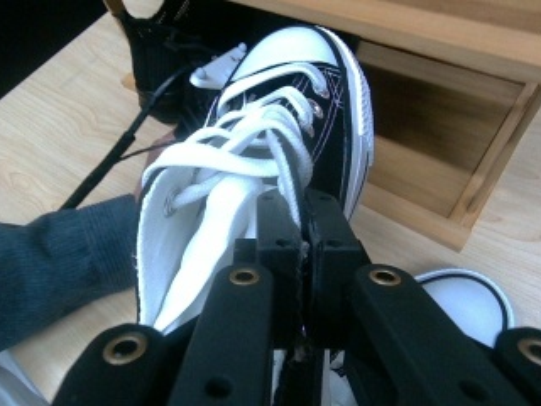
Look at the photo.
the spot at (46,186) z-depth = 43.7 cm
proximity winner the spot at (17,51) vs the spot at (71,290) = the spot at (71,290)
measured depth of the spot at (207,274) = 11.8 cm
